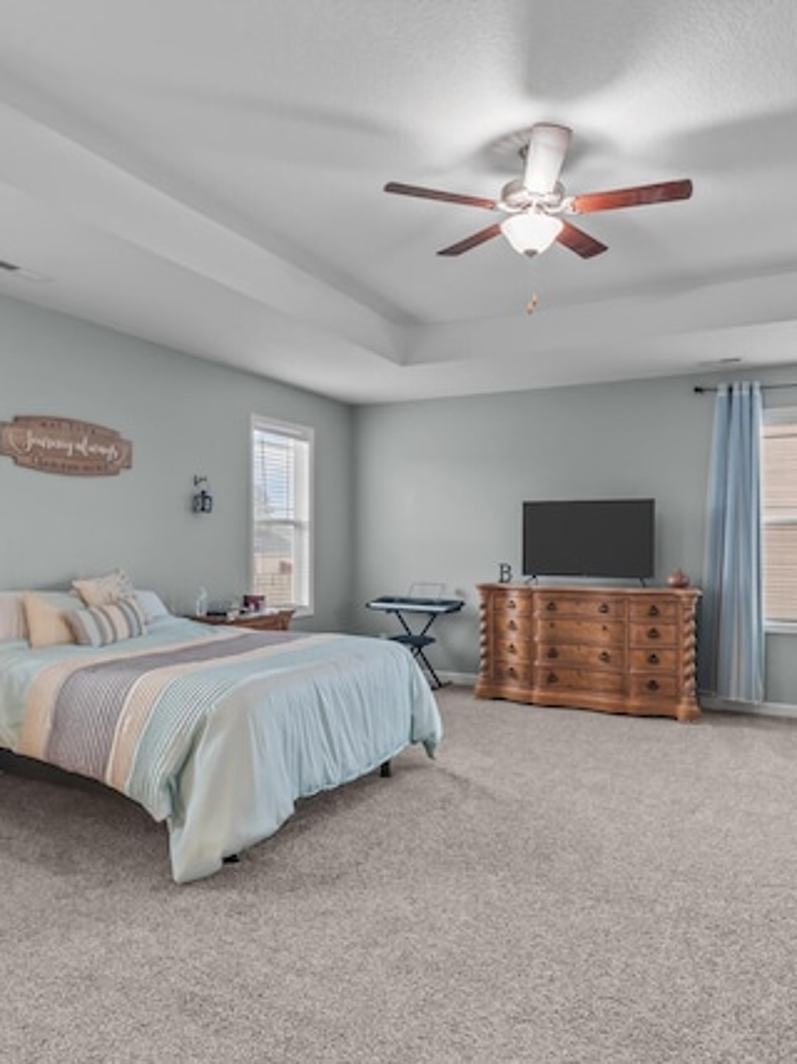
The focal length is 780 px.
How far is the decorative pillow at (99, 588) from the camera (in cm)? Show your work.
Edges: (74, 593), (131, 581)
Actual size ≈ 32.1 cm
Apparent size = √((131 - 74)² + (593 - 581)²) = 58 px
Depth = focal length · actual size / apparent size = 780 · 32.1 / 58 = 431.7 cm
